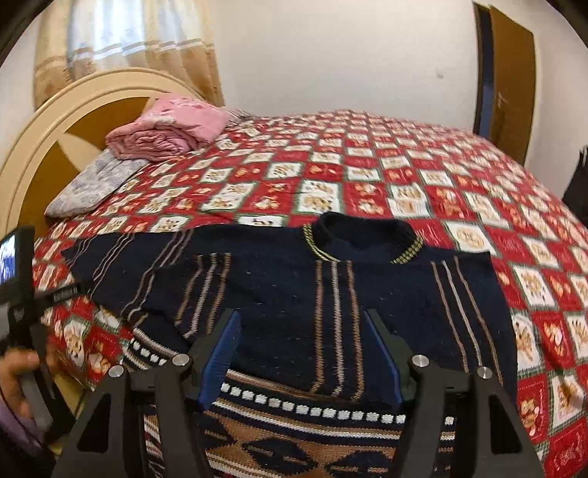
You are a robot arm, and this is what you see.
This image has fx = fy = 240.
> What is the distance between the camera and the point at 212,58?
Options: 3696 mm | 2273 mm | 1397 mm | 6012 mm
1397 mm
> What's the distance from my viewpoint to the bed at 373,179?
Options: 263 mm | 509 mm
509 mm
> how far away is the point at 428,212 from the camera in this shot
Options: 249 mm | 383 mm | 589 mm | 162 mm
383 mm
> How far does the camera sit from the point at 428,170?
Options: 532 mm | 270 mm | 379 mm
532 mm
